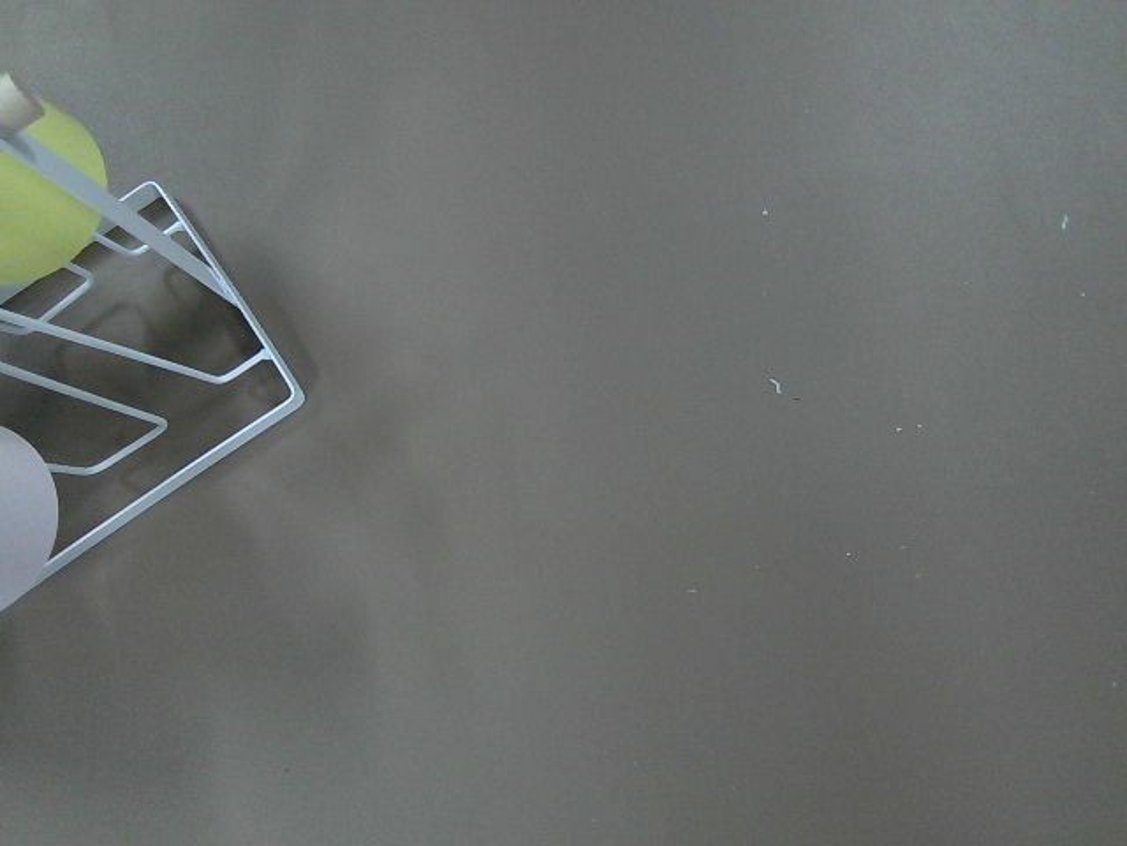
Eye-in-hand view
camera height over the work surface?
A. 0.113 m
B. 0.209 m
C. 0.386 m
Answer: C. 0.386 m
